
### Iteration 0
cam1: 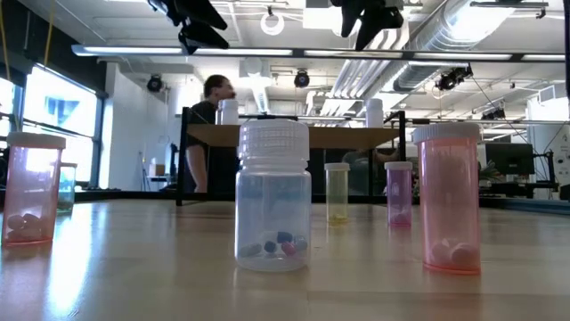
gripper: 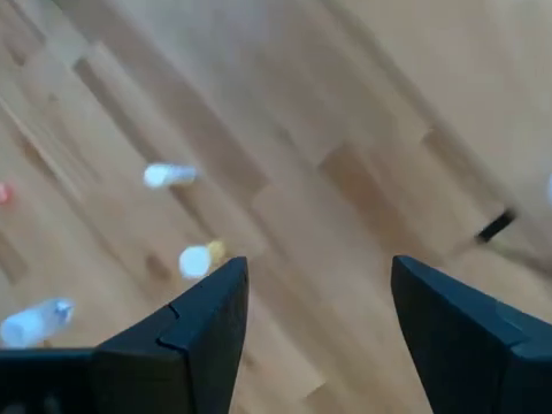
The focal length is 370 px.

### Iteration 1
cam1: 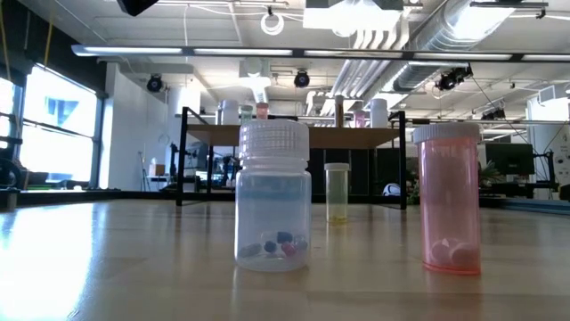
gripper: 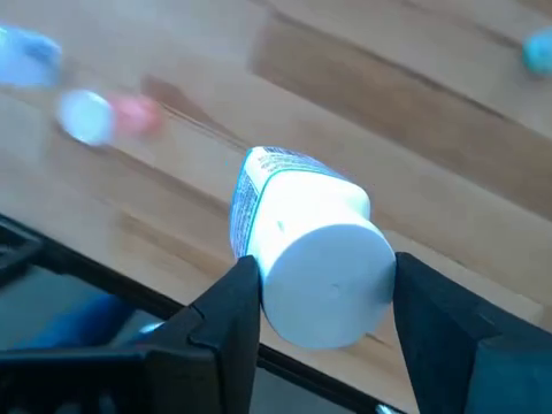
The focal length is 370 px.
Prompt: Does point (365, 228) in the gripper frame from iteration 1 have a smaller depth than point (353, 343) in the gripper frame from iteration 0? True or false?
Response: true

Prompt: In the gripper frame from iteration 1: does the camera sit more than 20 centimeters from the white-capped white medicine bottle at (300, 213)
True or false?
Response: false

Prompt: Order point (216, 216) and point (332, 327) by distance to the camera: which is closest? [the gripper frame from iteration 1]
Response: point (332, 327)

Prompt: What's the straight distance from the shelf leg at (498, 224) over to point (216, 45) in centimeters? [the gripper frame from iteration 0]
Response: approximately 32.6 centimeters

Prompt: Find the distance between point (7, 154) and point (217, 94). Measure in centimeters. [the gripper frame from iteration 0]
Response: approximately 24.5 centimeters

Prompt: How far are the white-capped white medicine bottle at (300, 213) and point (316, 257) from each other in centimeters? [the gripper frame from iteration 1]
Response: approximately 1.4 centimeters

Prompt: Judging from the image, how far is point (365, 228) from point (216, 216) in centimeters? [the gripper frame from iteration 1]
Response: approximately 19.2 centimeters

